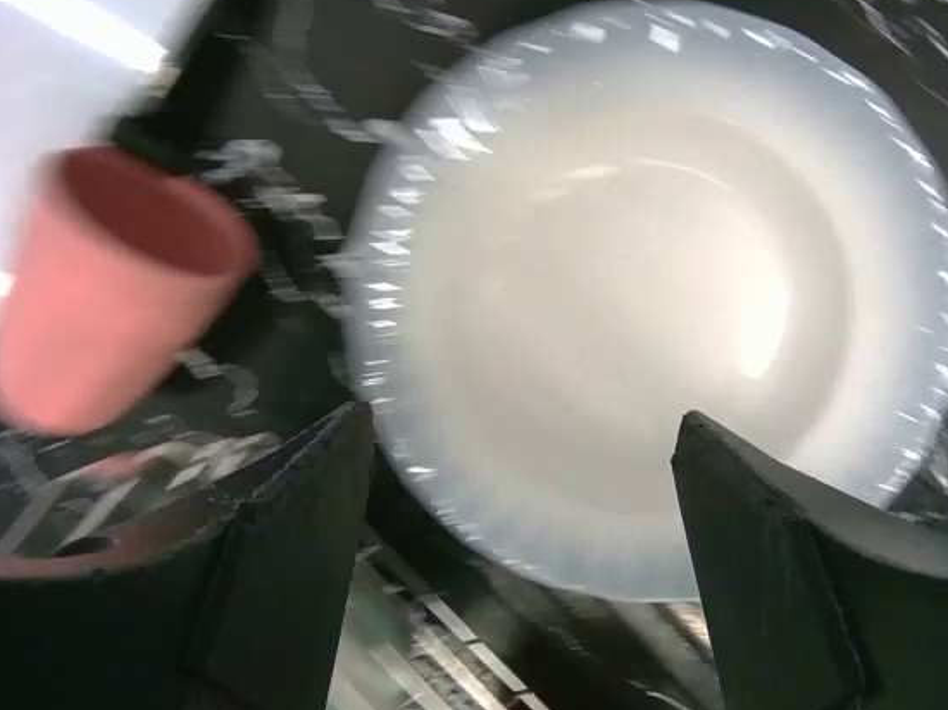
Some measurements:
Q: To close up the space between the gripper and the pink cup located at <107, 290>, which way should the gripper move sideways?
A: left
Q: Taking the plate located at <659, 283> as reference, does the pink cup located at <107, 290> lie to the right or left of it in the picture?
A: left
